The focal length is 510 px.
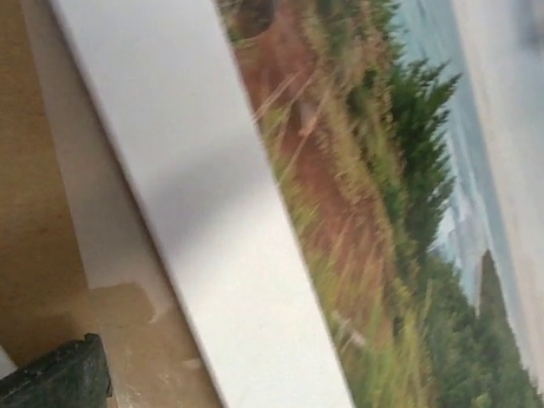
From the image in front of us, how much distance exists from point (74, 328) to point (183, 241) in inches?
1.11

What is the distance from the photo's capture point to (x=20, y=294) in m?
0.095

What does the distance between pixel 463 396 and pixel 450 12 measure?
16.0cm

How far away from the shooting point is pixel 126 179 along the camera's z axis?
4.29 inches

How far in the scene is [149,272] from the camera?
112 millimetres

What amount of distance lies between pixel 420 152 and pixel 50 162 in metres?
0.131

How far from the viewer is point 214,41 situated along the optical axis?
0.406 feet

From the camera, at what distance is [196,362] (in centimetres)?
12.0

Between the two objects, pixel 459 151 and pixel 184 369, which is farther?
pixel 459 151

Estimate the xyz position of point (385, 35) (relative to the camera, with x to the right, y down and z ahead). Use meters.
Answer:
(0.040, -0.059, 0.172)

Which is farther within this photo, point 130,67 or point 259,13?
point 259,13

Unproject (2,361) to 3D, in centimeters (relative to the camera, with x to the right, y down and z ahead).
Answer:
(-4.6, 2.7, 9.3)

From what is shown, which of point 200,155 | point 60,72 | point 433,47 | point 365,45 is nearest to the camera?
point 60,72

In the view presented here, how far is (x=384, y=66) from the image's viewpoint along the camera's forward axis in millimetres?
171

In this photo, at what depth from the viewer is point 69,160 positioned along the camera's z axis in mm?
101

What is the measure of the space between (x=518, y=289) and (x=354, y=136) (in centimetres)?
14.6

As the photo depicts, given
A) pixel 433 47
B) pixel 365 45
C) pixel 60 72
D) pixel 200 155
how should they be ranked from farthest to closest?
pixel 433 47, pixel 365 45, pixel 200 155, pixel 60 72

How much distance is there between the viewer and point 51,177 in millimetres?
99

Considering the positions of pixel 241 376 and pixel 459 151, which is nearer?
pixel 241 376

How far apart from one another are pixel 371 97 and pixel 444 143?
5.0 cm

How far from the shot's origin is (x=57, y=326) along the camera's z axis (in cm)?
9.9

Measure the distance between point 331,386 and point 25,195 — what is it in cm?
9.9

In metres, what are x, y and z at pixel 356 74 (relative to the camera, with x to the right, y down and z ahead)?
(0.028, -0.042, 0.161)
